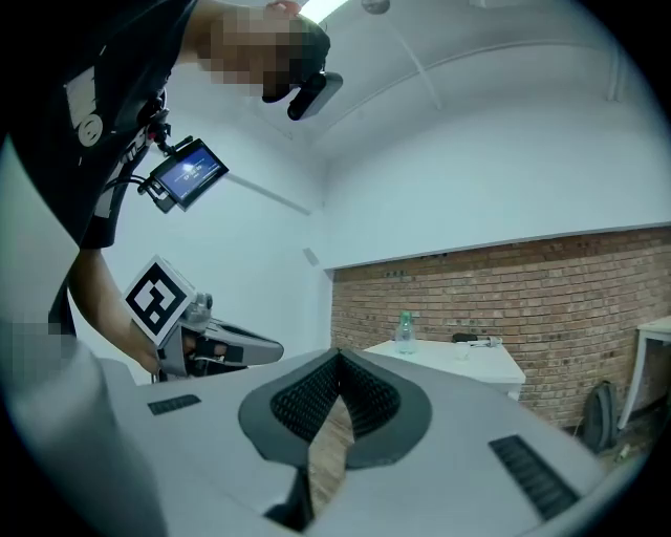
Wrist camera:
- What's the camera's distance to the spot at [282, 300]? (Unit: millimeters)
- 1602 millimeters
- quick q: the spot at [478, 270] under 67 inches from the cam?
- yes
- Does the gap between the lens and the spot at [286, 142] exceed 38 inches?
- yes
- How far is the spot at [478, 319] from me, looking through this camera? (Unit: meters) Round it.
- 0.87 meters
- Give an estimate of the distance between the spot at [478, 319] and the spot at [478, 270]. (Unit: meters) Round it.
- 0.35 meters
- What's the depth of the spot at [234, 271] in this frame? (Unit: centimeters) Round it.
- 128 centimeters
